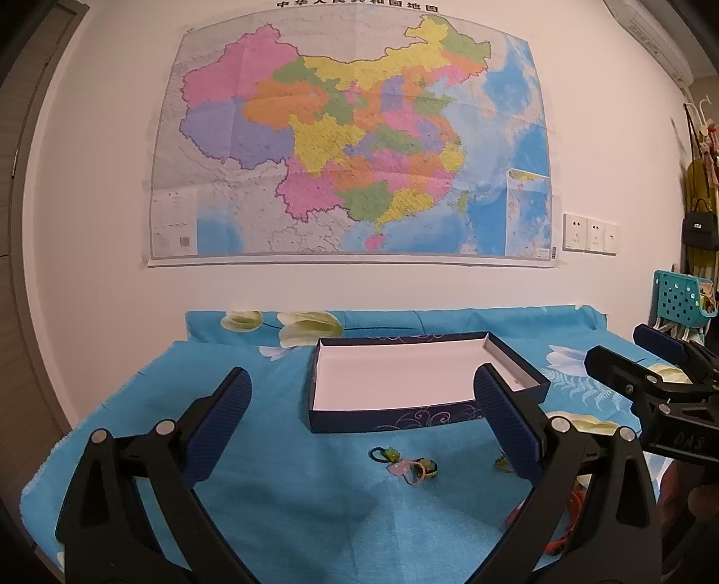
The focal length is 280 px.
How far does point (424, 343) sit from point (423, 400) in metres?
0.14

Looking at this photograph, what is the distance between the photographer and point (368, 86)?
16.99 inches

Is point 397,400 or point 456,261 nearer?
point 397,400

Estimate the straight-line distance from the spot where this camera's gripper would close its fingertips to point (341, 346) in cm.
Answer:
31.0

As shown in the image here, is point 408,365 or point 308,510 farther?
point 408,365

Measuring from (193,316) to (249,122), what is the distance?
0.41 metres

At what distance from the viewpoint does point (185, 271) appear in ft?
1.62

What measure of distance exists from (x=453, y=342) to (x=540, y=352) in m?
0.17

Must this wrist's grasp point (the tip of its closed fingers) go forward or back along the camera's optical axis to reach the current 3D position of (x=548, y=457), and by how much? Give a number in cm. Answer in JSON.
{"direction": "back", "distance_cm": 7.9}

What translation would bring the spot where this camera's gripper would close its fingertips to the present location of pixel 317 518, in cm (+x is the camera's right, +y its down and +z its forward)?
(-3.3, 13.9, 2.4)

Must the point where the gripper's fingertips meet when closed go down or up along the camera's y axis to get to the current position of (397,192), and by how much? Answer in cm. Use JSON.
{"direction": "up", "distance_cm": 21.4}

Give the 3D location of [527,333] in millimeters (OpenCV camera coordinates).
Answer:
(362, 95, 522)

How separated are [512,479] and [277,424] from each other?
0.24 m

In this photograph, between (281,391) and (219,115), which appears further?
(219,115)

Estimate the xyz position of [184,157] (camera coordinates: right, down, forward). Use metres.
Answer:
(-0.370, -0.276, 0.441)

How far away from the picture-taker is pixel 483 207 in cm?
49.7

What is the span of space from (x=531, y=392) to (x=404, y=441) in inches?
6.67

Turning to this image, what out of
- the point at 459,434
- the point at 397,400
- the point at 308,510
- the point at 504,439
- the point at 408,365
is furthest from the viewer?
the point at 408,365

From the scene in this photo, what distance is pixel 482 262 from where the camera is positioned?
522 millimetres

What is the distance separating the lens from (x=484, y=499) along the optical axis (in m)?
0.16

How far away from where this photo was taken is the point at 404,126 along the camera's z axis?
45.3 centimetres

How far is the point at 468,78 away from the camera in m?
0.43

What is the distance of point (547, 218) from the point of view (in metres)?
0.51

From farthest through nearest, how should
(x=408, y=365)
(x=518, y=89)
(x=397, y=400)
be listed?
1. (x=518, y=89)
2. (x=408, y=365)
3. (x=397, y=400)

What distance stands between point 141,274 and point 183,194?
0.21 m

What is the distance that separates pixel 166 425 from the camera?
6.0 centimetres

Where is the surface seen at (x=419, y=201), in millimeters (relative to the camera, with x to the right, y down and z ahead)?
(107, -165, 488)
